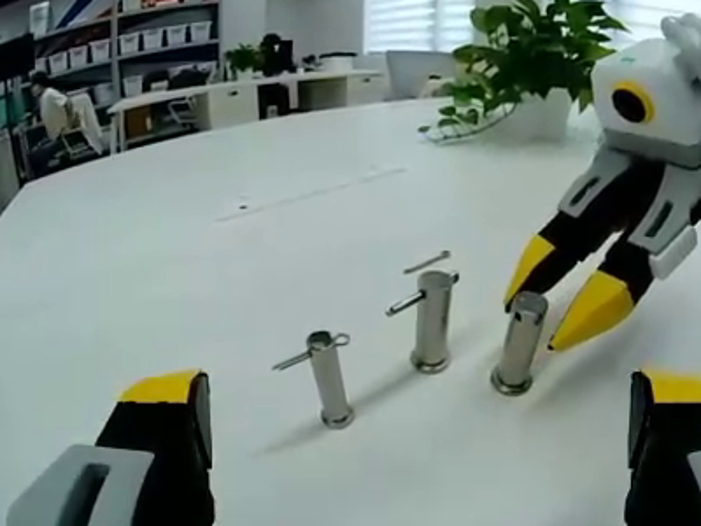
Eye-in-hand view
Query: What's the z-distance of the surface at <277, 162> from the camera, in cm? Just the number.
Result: 62.4
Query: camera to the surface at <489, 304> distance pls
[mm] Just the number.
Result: 275
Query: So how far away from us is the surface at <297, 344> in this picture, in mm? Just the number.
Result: 253
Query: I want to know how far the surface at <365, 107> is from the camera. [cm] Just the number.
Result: 111.6
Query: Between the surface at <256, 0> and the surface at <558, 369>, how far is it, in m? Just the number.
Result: 5.856
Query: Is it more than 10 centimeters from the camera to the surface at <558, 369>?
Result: yep
